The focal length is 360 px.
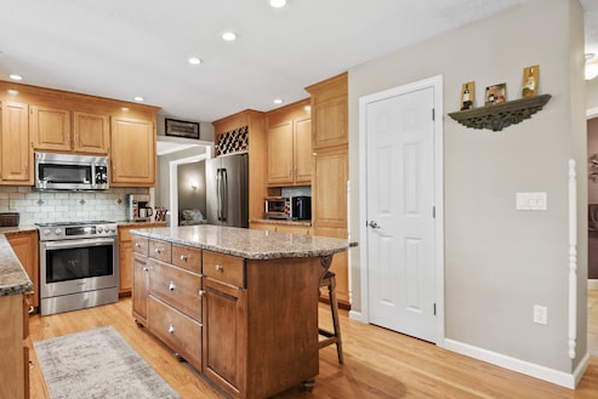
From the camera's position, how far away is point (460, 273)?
2851mm

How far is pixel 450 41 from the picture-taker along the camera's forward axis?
9.31 feet

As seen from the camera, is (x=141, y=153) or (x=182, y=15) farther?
(x=141, y=153)

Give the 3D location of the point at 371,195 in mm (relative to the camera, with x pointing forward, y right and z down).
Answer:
(3392, 667, -38)

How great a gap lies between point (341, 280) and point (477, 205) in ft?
5.34

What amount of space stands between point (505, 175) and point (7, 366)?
291 centimetres

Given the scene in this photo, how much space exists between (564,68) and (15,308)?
123 inches

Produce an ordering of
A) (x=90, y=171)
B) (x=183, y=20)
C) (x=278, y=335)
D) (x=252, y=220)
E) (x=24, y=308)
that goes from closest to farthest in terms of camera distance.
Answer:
1. (x=24, y=308)
2. (x=278, y=335)
3. (x=183, y=20)
4. (x=90, y=171)
5. (x=252, y=220)

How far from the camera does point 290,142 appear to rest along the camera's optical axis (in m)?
4.76

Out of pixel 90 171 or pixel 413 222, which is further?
pixel 90 171

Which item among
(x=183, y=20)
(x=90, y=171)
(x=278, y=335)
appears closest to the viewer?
(x=278, y=335)

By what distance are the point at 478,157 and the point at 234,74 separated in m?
2.38

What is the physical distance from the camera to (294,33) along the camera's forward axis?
109 inches

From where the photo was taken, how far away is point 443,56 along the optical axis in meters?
2.89

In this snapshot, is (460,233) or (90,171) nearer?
(460,233)

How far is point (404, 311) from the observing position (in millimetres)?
3177

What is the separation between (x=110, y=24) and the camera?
246cm

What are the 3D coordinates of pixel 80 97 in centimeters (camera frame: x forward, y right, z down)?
(403, -262, -122)

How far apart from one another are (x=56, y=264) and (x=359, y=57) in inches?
147

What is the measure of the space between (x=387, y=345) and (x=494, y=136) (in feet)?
5.89

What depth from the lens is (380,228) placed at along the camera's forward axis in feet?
10.9

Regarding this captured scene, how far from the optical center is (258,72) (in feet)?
11.7

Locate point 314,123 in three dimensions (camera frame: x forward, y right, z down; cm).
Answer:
(403, 17, -87)
